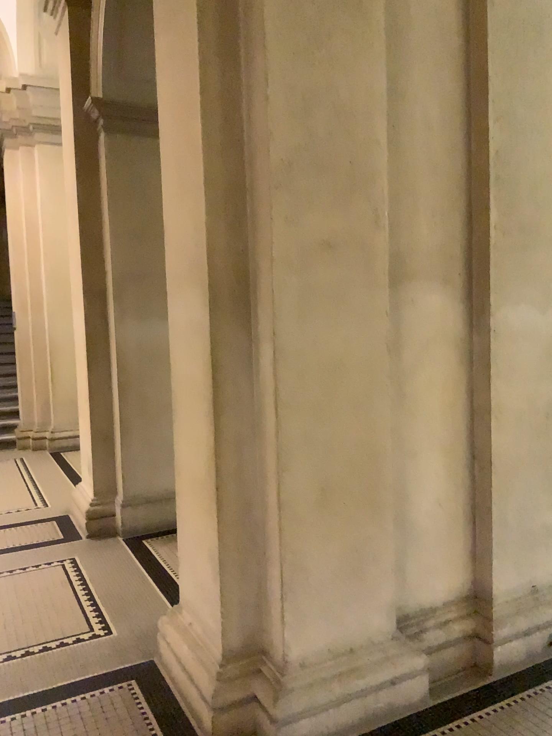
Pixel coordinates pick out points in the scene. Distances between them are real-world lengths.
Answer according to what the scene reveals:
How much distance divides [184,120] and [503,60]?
59.2 inches

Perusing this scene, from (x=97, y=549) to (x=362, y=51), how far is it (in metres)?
3.56

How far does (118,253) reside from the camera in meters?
4.59

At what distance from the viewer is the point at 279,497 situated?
2289mm

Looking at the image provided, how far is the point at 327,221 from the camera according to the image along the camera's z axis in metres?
2.33

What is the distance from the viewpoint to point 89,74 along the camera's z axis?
4.36 m

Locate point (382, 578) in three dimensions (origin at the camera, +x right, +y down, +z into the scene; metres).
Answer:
(0.45, 0.90, 2.54)

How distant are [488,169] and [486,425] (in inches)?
45.4

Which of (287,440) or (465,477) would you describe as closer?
(287,440)

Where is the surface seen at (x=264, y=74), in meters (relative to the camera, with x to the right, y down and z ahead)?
(-0.04, -1.03, 2.21)

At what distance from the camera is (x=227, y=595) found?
2441 millimetres

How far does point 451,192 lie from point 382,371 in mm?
895

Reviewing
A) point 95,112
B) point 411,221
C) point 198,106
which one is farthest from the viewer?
point 95,112

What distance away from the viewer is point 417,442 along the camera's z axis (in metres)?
2.70

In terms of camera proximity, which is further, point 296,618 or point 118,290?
point 118,290

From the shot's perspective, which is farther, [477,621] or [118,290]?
[118,290]

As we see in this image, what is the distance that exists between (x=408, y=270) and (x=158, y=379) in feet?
8.74

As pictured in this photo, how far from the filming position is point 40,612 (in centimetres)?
340

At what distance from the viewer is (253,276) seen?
7.68ft

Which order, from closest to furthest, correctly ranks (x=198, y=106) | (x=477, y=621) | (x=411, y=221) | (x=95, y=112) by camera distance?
1. (x=198, y=106)
2. (x=411, y=221)
3. (x=477, y=621)
4. (x=95, y=112)

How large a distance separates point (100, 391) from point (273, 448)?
2.76 meters

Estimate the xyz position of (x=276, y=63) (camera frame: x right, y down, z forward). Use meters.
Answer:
(0.00, -1.07, 2.20)

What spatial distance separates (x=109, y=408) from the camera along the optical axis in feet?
15.4
